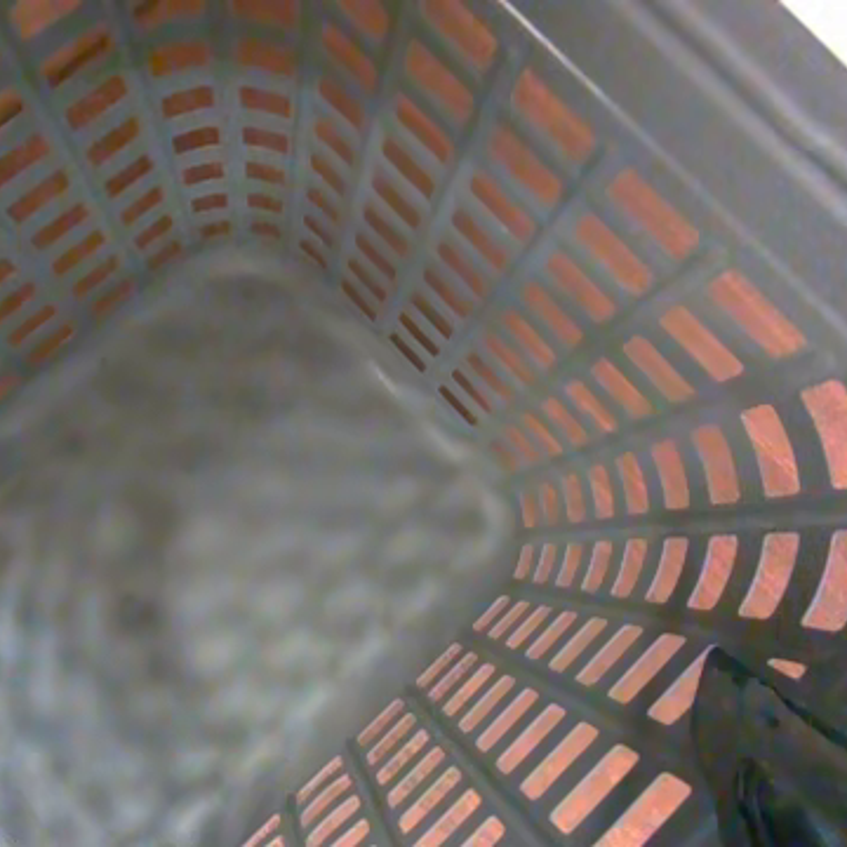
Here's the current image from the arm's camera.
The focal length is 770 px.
Prompt: How far must the jaws travel forward to reach the level of the grey basket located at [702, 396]? (in cm)
Response: I'd say 12.9 cm.

Prompt: From the jaws, how far left or right is the grey basket? (in cm)
Response: For the grey basket: 10.9 cm right.

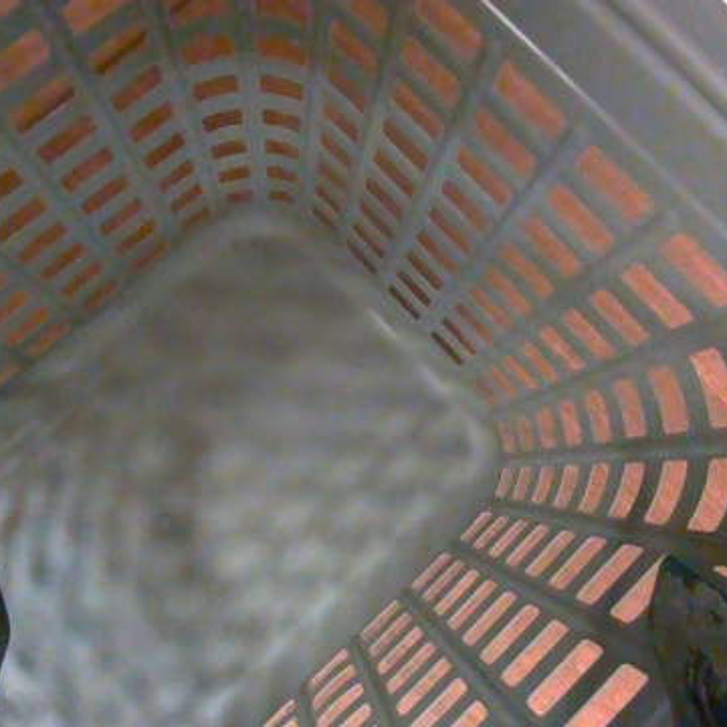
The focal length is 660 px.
Prompt: How far must the jaws travel forward to reach the level of the grey basket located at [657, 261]? (in cm)
Response: I'd say 11.7 cm.

Prompt: From the jaws, how far left or right is the grey basket? (in cm)
Response: For the grey basket: 9.7 cm right.

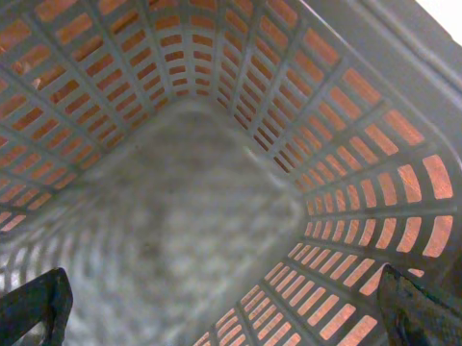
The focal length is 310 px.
Prompt: How far must the jaws travel forward to reach the level of the grey basket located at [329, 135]? (in cm)
Response: I'd say 16.9 cm.

Prompt: From the jaws, how far left or right is the grey basket? (in cm)
Response: For the grey basket: 8.3 cm right.

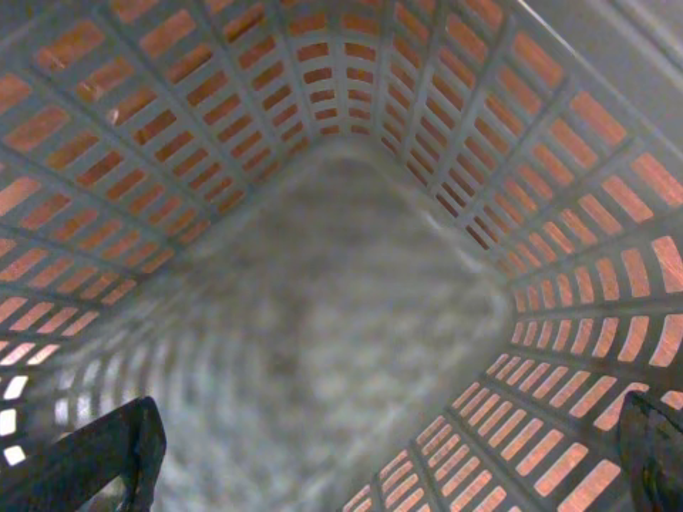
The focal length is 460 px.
Prompt: How far must the jaws travel forward to reach the level of the grey plastic lattice basket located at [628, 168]? (in cm)
Response: I'd say 11.5 cm.

Prompt: From the jaws, how far left or right is the grey plastic lattice basket? (in cm)
Response: For the grey plastic lattice basket: 9.7 cm right.

